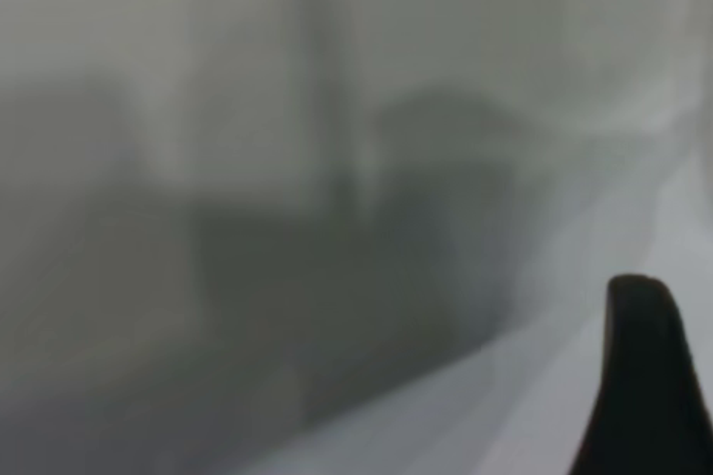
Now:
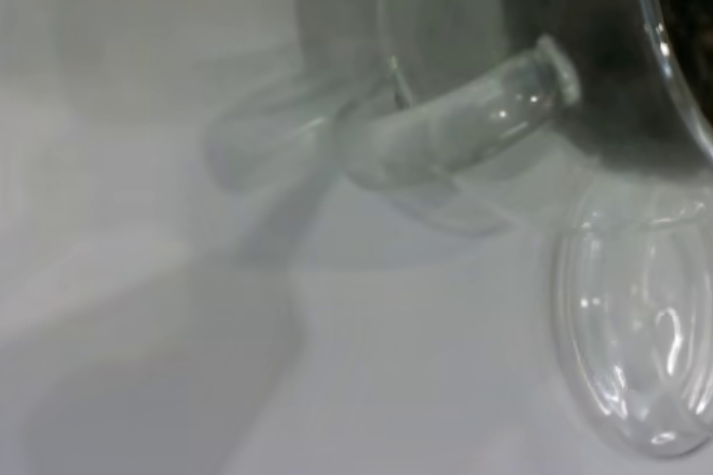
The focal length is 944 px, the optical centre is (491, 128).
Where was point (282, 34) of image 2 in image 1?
out of view
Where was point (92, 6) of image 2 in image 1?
out of view
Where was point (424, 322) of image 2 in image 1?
out of view
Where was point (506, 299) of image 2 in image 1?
out of view
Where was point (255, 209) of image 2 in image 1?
out of view
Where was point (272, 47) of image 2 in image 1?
out of view
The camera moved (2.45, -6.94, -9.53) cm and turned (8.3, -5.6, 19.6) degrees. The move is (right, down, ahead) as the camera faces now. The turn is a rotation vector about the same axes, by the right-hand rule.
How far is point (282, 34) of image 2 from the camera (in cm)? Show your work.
Same point in image 1: out of view, so can't triangulate
Depth ~ 19.7 cm
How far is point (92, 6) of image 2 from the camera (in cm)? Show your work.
Same point in image 1: out of view, so can't triangulate
Depth ~ 17.0 cm
